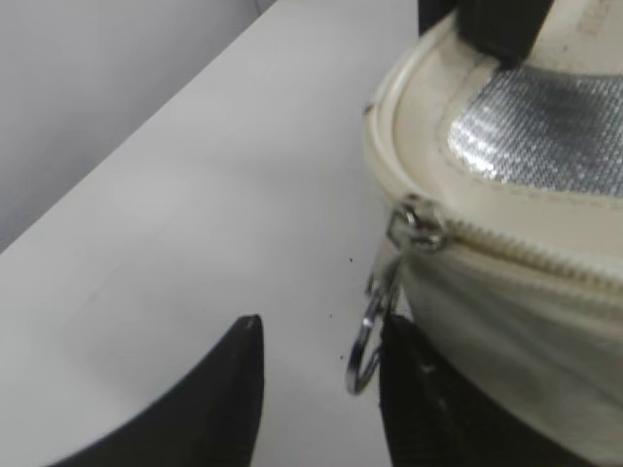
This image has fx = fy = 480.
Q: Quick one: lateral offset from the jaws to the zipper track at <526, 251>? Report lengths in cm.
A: right by 3.2
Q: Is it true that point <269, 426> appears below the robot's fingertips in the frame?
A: yes
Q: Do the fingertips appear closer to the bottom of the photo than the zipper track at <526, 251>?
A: yes
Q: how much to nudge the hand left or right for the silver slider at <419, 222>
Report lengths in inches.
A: right by 0.7
